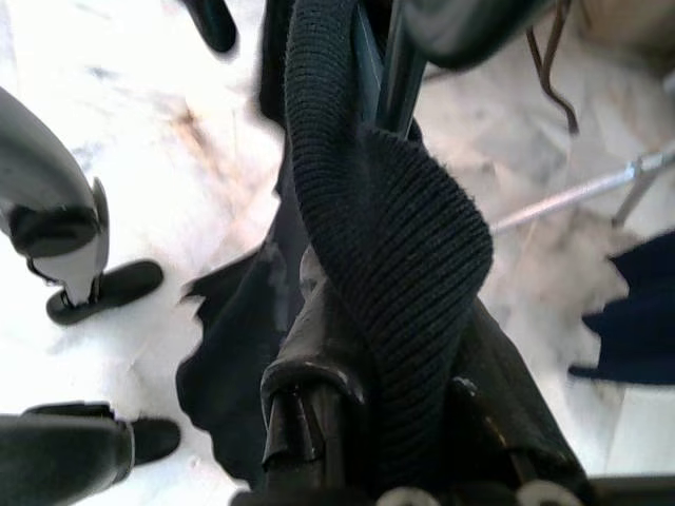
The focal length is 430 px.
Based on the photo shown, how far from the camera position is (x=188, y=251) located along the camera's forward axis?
80.3 cm

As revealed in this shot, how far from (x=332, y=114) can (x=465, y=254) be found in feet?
0.13

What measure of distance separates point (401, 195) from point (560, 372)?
3.237 ft

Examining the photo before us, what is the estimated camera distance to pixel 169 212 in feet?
2.64

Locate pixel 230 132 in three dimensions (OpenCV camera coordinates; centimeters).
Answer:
(-23.3, -25.7, 91.8)

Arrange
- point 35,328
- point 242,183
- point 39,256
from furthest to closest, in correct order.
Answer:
point 242,183 → point 35,328 → point 39,256

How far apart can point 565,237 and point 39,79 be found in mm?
1182

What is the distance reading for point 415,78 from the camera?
0.247 feet

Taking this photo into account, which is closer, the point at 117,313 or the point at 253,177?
the point at 117,313

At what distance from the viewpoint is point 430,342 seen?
5.6 centimetres

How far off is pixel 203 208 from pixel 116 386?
13.82 inches

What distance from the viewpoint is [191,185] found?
0.84 m

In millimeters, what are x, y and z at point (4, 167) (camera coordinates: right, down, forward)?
(-243, -62, 311)

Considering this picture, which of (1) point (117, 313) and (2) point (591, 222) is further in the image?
(2) point (591, 222)

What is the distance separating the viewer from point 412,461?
61 mm

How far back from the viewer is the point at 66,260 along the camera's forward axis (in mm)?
440

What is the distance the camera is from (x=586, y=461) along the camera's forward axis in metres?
0.85

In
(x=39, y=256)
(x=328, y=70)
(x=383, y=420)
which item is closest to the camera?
(x=383, y=420)

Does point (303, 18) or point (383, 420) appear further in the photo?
point (303, 18)

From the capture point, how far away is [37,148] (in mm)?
324

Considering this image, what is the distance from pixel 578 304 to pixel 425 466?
3.427 ft

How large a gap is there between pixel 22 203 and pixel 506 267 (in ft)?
2.88

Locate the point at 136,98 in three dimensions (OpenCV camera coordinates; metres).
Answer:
(-0.409, -0.311, 0.862)
